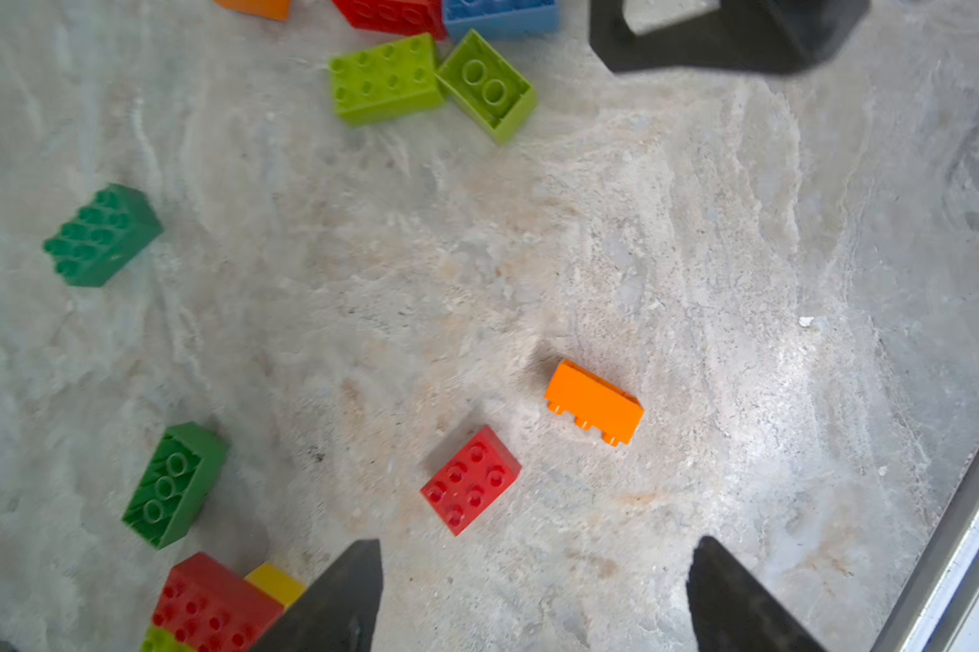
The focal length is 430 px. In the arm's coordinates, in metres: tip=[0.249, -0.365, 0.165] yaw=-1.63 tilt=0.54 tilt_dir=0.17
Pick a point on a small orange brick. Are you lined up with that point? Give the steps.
Small orange brick: pixel (594, 401)
Going straight down, the gripper lands at: (573, 416)
Offset right in the image ≈ 0.012 m
Offset up in the image ≈ 0.011 m
Image right, in the arm's axes = (cos(yaw), sin(yaw)) = (cos(-1.63), sin(-1.63)) = (-0.059, -0.998)
Image up, in the arm's axes = (-sin(yaw), cos(yaw)) = (0.998, -0.059)
Move = offset right × image right + offset up × image up = 0.012 × (-0.059, -0.998) + 0.011 × (0.998, -0.059) = (0.010, -0.013) m
Goal = tip + move = (0.249, -0.365) + (0.010, -0.013) = (0.259, -0.378) m
Length of the move = √(0.010² + (-0.013)²) = 0.016 m
Lined up (within 0.02 m)? 0.016 < 0.02, so yes
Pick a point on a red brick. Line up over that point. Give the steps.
Red brick: pixel (470, 478)
Going straight down, the gripper lands at: (573, 416)
Offset right in the image ≈ -0.055 m
Offset up in the image ≈ -0.029 m
Image right, in the arm's axes = (cos(yaw), sin(yaw)) = (cos(-1.63), sin(-1.63)) = (-0.059, -0.998)
Image up, in the arm's axes = (-sin(yaw), cos(yaw)) = (0.998, -0.059)
Move = offset right × image right + offset up × image up = -0.055 × (-0.059, -0.998) + (-0.029) × (0.998, -0.059) = (-0.026, 0.057) m
Goal = tip + move = (0.249, -0.365) + (-0.026, 0.057) = (0.223, -0.308) m
Length of the move = √((-0.026)² + 0.057²) = 0.063 m
Lined up before moving (within 0.02 m)? 0.063 ≥ 0.02, so no
